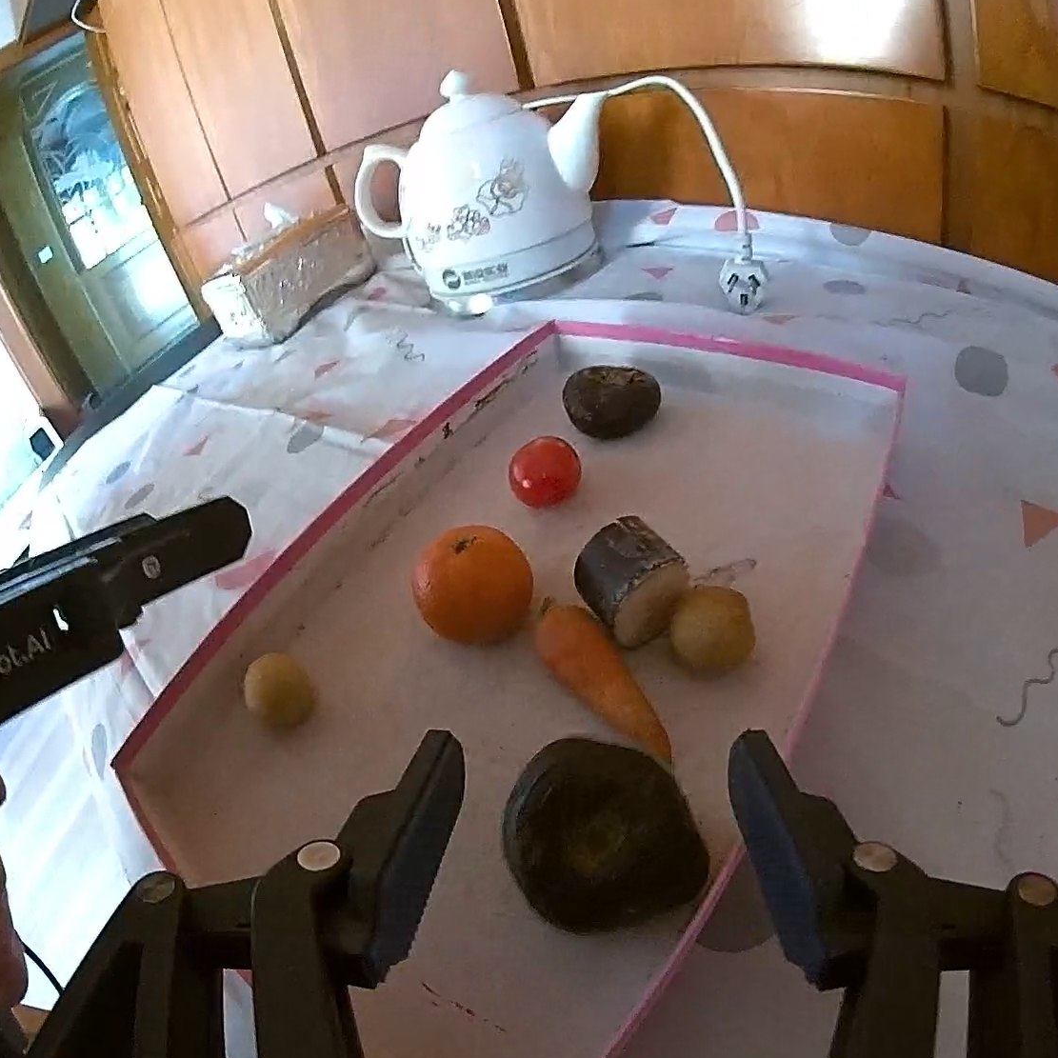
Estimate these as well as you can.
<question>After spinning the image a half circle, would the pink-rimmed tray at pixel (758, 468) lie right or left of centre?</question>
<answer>left</answer>
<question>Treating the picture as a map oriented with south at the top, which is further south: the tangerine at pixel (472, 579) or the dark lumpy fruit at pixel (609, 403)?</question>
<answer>the dark lumpy fruit</answer>
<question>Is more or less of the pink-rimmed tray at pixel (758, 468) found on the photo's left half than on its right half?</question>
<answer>less</answer>
